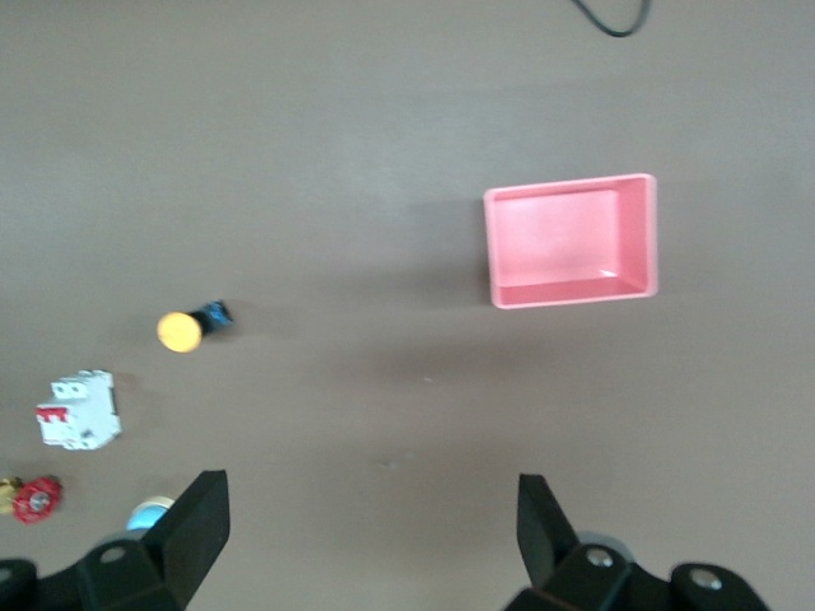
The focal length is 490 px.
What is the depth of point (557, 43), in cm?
47.8
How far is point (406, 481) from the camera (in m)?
0.567
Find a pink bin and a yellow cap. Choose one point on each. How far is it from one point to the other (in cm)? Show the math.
Pink bin: at (576, 241), depth ≈ 50.9 cm
Yellow cap: at (180, 330), depth ≈ 47.0 cm
Difference across the image ≈ 40.2 cm
Depth difference = 50.9 − 47.0 = 3.9 cm
Straight-line distance = √(difference across the image² + depth difference²) = √(40.2² + 3.9²) = 40.4 cm
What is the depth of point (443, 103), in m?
0.494
